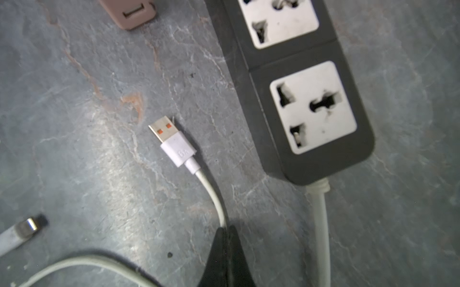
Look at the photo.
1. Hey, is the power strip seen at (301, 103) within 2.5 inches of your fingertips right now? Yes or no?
No.
